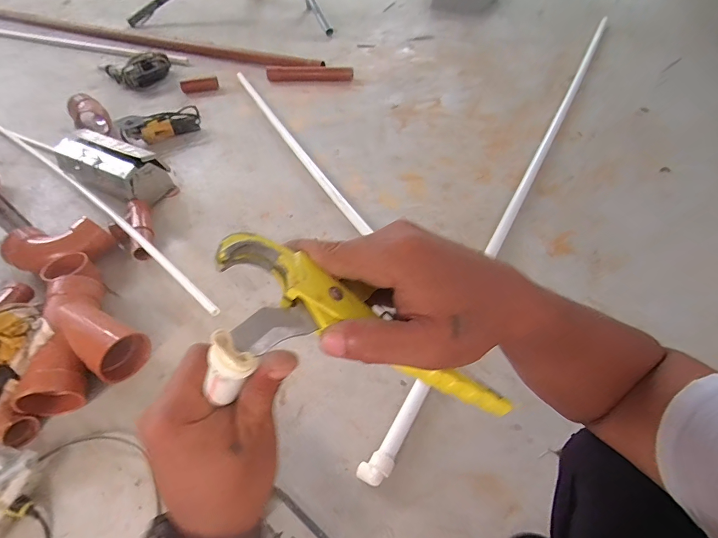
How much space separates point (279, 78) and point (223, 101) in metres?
0.290

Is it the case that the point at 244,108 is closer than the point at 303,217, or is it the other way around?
the point at 303,217

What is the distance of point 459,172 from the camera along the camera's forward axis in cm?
121.0

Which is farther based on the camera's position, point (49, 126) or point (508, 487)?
point (49, 126)

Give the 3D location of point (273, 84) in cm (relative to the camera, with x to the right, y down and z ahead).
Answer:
(-40.4, -86.9, 174.7)

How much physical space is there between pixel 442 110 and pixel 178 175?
101.2 centimetres

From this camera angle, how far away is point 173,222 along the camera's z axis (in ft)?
3.836

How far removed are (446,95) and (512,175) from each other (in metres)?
0.426

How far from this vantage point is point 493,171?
4.189 ft

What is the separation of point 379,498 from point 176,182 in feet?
3.820

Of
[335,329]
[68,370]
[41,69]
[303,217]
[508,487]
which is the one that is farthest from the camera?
[41,69]

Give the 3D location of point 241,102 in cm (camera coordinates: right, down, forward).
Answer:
(-51.5, -73.0, 163.2)

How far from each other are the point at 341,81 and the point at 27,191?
1323mm

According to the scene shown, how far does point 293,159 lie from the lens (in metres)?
1.359

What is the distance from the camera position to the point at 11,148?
1.484m

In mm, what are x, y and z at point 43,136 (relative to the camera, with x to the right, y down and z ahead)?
(-1285, -537, 1511)

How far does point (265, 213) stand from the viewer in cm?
115.8

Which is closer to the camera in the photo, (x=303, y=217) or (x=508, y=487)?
(x=508, y=487)

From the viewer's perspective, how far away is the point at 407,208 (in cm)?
112.7

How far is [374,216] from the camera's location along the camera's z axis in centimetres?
119.7

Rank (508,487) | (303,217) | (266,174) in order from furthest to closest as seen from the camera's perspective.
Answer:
(266,174)
(303,217)
(508,487)

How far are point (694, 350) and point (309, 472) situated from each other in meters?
0.994

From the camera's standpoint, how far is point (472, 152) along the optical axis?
126.8cm
